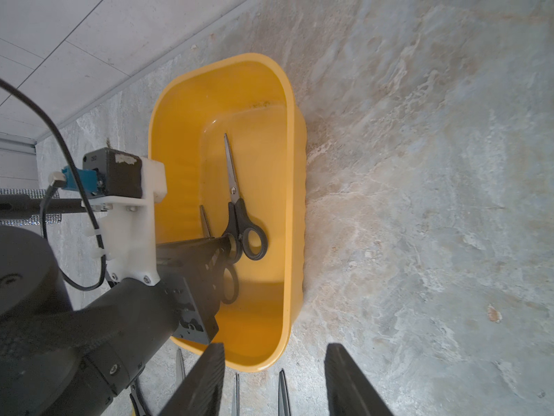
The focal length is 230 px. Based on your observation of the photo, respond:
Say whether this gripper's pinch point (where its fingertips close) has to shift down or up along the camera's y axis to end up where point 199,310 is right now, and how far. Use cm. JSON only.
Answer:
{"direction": "down", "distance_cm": 2.4}

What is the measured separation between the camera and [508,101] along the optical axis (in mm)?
172

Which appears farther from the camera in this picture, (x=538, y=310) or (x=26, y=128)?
(x=26, y=128)

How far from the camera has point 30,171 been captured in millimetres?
592

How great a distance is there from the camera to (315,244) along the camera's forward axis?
9.31 inches

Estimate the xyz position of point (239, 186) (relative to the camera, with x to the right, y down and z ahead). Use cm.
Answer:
(-4.5, -2.2, 27.2)

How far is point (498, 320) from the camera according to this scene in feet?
0.565

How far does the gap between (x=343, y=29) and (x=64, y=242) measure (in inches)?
24.85

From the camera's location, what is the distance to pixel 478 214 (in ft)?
0.585

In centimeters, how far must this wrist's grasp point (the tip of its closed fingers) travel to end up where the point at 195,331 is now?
13.2

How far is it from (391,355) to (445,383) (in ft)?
0.135

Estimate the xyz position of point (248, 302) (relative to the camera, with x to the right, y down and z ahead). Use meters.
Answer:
(-0.034, 0.104, 0.267)

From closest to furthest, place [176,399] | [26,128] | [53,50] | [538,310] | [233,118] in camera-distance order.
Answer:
[176,399] < [538,310] < [233,118] < [53,50] < [26,128]

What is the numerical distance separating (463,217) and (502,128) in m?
0.063

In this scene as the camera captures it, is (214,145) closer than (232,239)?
No

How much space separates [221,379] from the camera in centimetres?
8.6

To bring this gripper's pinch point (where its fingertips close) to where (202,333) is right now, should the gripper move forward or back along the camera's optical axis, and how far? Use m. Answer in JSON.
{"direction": "forward", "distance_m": 0.101}

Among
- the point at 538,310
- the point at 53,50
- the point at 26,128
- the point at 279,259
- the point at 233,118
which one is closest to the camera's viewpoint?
the point at 538,310

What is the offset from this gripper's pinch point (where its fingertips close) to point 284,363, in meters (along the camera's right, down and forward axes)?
(0.009, 0.106, 0.159)

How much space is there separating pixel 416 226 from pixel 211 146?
0.781 ft

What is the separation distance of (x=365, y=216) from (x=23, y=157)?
32.19 inches

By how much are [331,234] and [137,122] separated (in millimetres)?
345

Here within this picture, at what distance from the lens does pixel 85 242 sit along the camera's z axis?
457mm

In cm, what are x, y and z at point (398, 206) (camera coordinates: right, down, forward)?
(10.5, -0.1, 20.3)

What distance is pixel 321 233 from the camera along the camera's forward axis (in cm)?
23.4

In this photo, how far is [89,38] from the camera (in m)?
0.330

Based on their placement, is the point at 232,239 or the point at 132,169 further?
the point at 232,239
